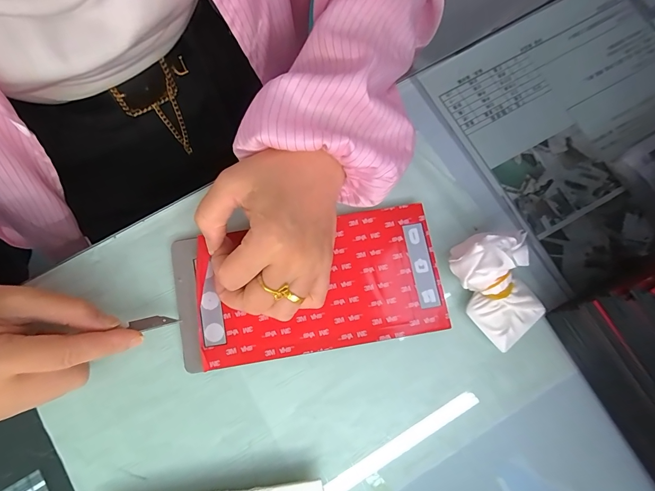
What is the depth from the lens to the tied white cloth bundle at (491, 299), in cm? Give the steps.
Edge pixels: (477, 233), (508, 350)
Physical size across the view ≈ 8.7 cm
Apparent size = √((508 - 477)² + (350 - 233)²) = 121 px
Focal length ≈ 330 px
Distance from the camera = focal length × physical size / apparent size = 330 × 8.7 / 121 = 23.7 cm
